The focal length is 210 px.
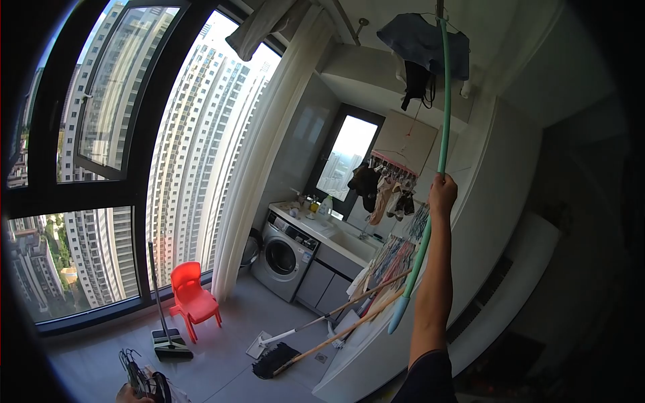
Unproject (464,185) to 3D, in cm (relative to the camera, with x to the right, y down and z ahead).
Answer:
(60.7, -6.8, 73.3)

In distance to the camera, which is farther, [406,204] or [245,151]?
[245,151]

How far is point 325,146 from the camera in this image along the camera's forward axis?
7.735 ft

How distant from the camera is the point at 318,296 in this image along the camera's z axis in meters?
1.882

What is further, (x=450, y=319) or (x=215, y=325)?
(x=215, y=325)

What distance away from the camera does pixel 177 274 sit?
3.465 ft

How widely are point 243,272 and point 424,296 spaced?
6.874ft

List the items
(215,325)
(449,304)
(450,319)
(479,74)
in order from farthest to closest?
(215,325) → (479,74) → (450,319) → (449,304)

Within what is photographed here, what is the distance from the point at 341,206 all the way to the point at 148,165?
73.02 inches

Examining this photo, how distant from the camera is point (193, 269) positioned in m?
1.199

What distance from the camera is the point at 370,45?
113.7 centimetres

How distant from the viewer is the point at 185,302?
3.502 feet

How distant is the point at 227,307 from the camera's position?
155.3 cm

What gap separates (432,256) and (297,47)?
1326 mm

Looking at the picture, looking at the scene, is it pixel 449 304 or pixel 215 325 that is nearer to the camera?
pixel 449 304

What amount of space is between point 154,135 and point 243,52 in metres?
0.621

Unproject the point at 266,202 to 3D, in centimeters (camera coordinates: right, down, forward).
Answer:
(-54.9, 1.9, 196.4)

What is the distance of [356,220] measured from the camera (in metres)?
2.316

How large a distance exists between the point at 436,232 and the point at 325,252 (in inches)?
59.77

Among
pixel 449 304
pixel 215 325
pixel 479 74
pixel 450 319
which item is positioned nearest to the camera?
pixel 449 304

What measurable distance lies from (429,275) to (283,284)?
1.836 meters

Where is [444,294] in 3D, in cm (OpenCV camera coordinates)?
(25.0, 19.4, 34.2)

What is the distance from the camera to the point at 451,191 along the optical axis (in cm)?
39.2
